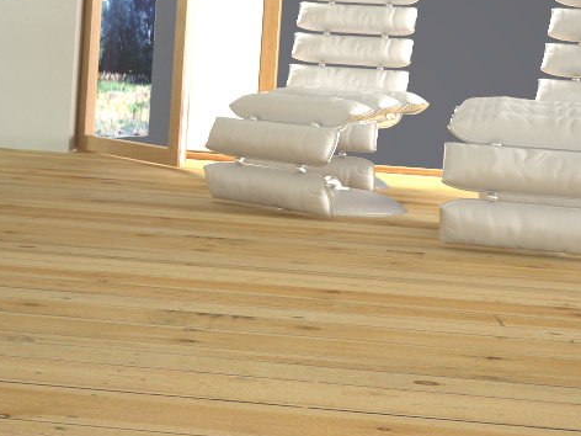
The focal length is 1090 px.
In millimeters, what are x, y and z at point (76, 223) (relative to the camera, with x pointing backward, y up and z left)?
(-3155, -13, 606)

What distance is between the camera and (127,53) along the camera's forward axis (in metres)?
5.32

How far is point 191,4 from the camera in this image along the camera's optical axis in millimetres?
4920

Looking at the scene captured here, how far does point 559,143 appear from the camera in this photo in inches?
121

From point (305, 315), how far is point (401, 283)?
454mm

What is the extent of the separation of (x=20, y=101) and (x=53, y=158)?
1.77 ft

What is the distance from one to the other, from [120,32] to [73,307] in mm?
3480

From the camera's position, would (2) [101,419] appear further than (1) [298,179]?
No

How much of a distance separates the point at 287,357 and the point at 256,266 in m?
0.83

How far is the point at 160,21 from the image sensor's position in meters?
5.08

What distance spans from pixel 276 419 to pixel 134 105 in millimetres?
3937

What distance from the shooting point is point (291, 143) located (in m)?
3.55

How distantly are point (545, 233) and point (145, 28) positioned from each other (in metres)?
2.76

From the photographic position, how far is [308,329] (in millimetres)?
2015

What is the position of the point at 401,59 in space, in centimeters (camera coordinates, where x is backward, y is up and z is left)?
(-495, 72, -51)

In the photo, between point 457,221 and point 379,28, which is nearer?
point 457,221

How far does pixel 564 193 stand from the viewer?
2993 millimetres

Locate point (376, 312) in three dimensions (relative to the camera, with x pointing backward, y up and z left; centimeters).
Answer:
(-219, -19, -17)

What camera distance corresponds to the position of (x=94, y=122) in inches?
220

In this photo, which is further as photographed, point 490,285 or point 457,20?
point 457,20

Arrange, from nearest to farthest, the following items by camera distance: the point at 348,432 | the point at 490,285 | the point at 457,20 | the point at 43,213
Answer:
the point at 348,432 < the point at 490,285 < the point at 43,213 < the point at 457,20

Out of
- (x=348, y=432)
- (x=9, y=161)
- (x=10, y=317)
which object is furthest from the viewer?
(x=9, y=161)

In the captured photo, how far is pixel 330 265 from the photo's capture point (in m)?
2.71
